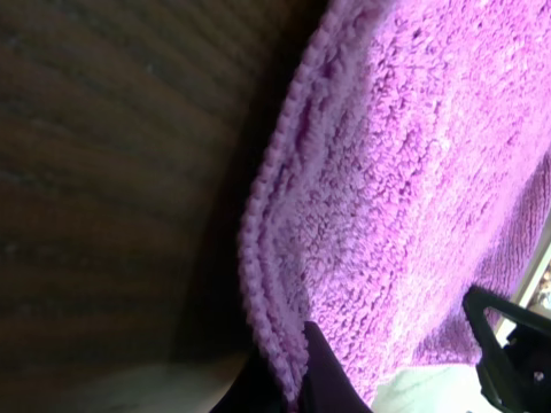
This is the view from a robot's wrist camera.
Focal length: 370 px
Prompt: Estimate how far from the lens the spot at pixel (302, 141) is.
[A] 7.2 cm
[B] 11.3 cm
Response: [A] 7.2 cm

Prompt: Estimate how far from the lens the spot at pixel (542, 24) is.
[A] 14.3 cm
[B] 8.2 cm
[C] 4.7 cm
Response: [A] 14.3 cm

Prompt: Estimate how far from the lens the spot at pixel (543, 43) is.
[A] 7.3 cm
[B] 14.9 cm
Response: [B] 14.9 cm

Prompt: Estimate how far from the lens the spot at pixel (285, 236) is.
[A] 3.7 cm
[B] 8.1 cm
[C] 37.8 cm
[D] 17.5 cm
Response: [B] 8.1 cm

Prompt: Estimate how far from the lens the spot at pixel (388, 320) is.
[A] 14.5 cm
[B] 36.9 cm
[C] 58.9 cm
[D] 23.1 cm
Response: [A] 14.5 cm

Prompt: Estimate how far from the lens the spot at pixel (543, 164) is.
[A] 17.6 cm
[B] 24.6 cm
Response: [B] 24.6 cm

Prompt: Using depth, how far is the spot at pixel (542, 24) from the spot at pixel (388, 320)?
[A] 13.2 cm
[B] 25.7 cm
Response: [A] 13.2 cm

